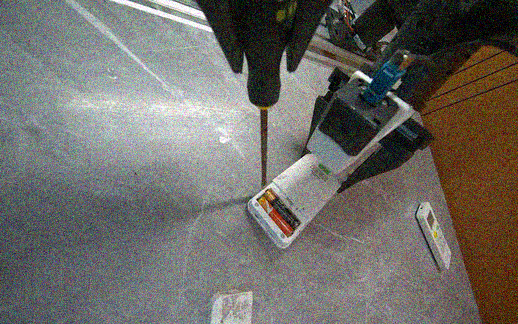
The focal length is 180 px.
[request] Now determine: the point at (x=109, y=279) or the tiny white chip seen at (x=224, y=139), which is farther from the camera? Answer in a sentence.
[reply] The tiny white chip seen at (x=224, y=139) is farther.
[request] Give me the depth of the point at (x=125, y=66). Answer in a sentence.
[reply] It's about 15.5 cm away.
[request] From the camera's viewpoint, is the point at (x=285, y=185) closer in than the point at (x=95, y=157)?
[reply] no
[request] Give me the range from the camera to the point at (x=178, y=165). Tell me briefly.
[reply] Roughly 16.2 cm.
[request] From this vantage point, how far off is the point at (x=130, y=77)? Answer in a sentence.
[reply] The point at (x=130, y=77) sits about 15.6 cm away.
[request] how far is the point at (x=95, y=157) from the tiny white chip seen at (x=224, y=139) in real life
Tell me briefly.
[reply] Roughly 10.2 cm in a straight line.
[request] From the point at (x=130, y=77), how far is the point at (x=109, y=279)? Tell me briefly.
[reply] roughly 14.8 cm
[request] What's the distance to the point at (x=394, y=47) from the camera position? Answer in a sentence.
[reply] It's roughly 15.6 cm from the lens.
